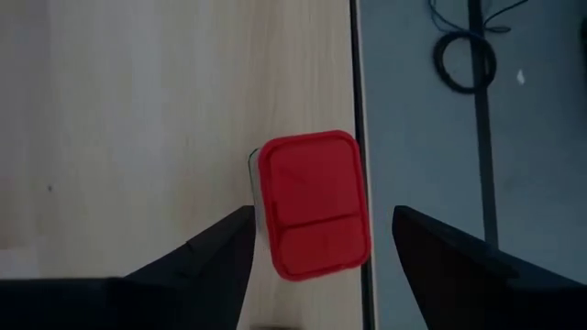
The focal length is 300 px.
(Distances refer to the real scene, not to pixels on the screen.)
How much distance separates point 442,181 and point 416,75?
1.488ft

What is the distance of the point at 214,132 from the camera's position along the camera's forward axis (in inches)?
8.32

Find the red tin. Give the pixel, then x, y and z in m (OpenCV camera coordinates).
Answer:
(315,203), at (0.009, 0.017, 0.133)

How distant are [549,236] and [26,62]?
1.898m

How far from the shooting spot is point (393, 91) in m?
1.201

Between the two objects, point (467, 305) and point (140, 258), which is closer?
point (467, 305)

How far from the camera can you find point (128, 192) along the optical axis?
32.9 cm

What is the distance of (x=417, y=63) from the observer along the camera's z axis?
1223mm

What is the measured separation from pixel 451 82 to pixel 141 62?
133.9 cm

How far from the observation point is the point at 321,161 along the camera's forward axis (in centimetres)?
13.4

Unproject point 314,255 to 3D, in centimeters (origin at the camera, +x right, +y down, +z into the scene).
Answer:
(0.9, 3.9, 13.2)

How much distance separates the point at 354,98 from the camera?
0.238 m

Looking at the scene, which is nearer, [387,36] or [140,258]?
[140,258]

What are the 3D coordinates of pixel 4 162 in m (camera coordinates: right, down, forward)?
(-0.298, -0.004, 0.302)

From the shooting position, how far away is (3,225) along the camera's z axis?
0.996ft

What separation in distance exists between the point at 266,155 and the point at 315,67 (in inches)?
4.85

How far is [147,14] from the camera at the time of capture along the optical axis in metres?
0.201

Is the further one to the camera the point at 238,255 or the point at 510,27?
the point at 510,27
